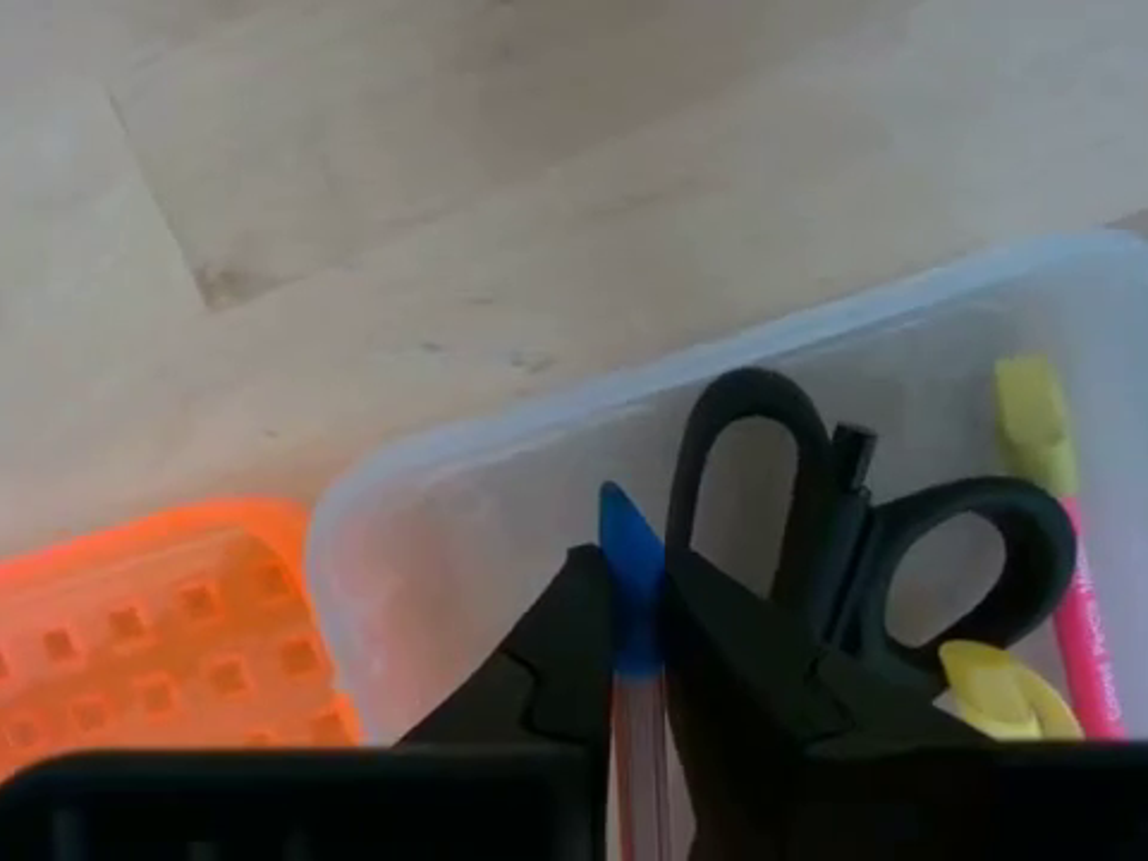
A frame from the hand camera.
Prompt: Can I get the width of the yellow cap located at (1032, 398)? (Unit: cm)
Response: Around 1.1 cm

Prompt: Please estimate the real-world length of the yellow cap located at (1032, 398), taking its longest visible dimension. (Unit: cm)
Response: Around 2.1 cm

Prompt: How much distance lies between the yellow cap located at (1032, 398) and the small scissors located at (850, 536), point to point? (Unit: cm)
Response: Around 3.8 cm

